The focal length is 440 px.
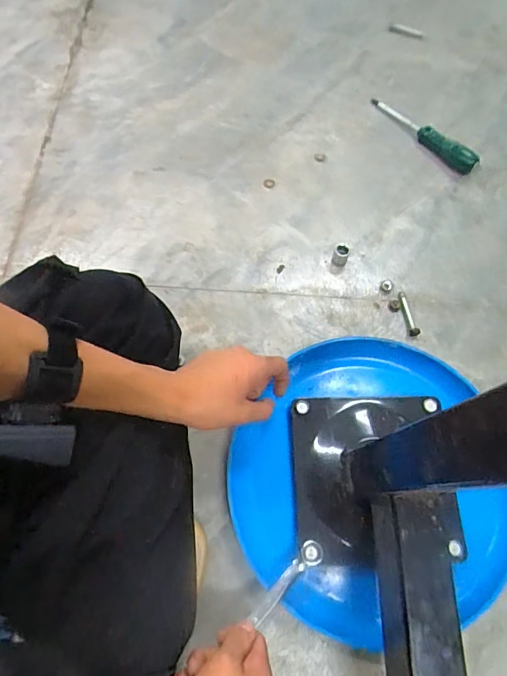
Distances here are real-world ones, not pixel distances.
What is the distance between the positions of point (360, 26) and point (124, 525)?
893mm

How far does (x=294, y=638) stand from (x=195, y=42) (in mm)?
852

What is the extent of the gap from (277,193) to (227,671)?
1.786ft

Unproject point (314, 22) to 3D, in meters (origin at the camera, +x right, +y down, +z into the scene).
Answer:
(0.107, -0.556, 0.770)

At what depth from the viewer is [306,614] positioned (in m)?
0.409

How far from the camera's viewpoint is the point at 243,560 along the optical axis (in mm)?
434

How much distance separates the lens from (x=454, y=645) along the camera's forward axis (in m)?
0.313

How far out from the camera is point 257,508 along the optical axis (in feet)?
1.494

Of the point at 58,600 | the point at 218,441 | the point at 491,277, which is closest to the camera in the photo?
the point at 58,600

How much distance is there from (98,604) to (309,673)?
225mm

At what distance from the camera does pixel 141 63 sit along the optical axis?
2.343 feet

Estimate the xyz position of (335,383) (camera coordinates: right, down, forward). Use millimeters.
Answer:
(94, 52, 502)

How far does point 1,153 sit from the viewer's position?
2.090 feet

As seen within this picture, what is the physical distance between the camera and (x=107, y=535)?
1.074 feet

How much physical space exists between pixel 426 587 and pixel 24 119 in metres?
0.772

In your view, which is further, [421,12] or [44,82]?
[421,12]

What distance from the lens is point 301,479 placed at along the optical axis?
462mm

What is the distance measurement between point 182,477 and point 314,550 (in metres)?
0.145

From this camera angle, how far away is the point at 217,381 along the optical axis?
0.381 metres

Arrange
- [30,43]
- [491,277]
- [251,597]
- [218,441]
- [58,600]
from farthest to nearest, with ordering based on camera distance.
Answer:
[30,43]
[491,277]
[218,441]
[251,597]
[58,600]

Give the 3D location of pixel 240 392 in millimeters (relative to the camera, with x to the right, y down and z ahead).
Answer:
(-11, 48, 391)

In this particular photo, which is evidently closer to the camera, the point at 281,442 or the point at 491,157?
the point at 281,442
